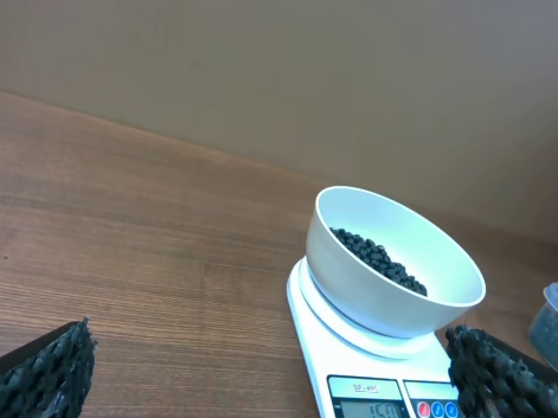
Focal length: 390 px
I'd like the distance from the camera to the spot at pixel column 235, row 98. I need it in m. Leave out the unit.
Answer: 0.583
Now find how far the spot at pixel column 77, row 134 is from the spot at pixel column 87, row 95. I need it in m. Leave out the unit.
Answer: 0.084
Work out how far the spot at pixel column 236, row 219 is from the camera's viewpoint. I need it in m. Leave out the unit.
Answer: 0.463
